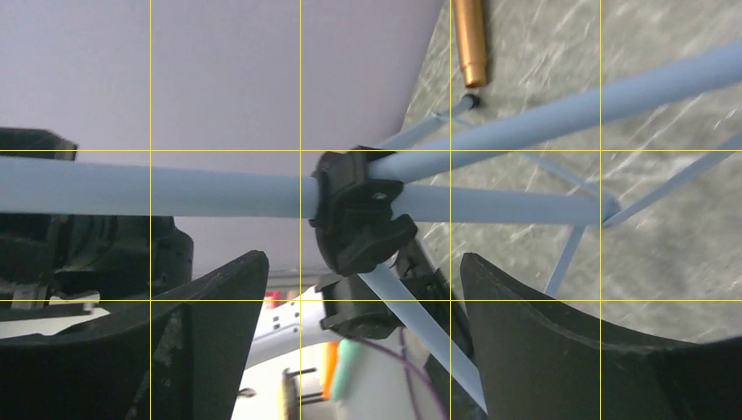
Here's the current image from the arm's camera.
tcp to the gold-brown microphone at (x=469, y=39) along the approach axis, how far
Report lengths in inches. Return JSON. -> {"estimate_in": 13.4}
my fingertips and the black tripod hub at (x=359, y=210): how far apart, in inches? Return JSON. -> {"estimate_in": 0.8}
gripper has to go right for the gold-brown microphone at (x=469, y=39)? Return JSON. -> {"estimate": true}
